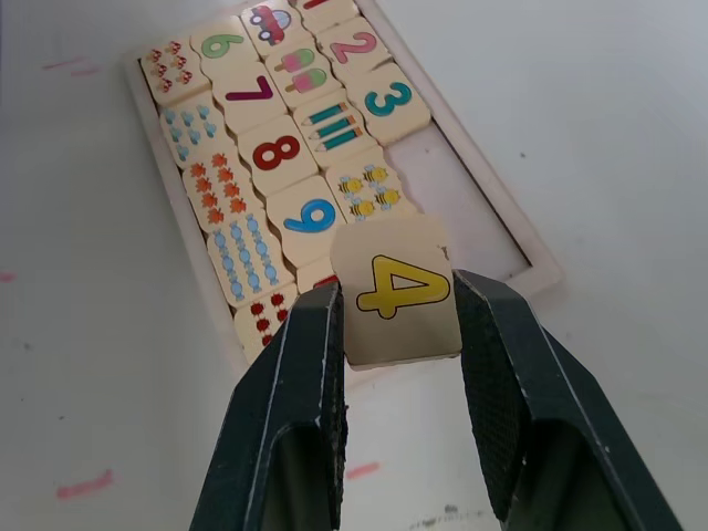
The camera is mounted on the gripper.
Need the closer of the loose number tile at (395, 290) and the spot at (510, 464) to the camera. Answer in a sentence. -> The nearer one is the spot at (510, 464).
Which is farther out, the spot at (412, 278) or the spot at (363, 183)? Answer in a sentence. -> The spot at (363, 183) sits farther back.
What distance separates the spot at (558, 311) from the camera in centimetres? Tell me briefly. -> Around 15.9 centimetres.
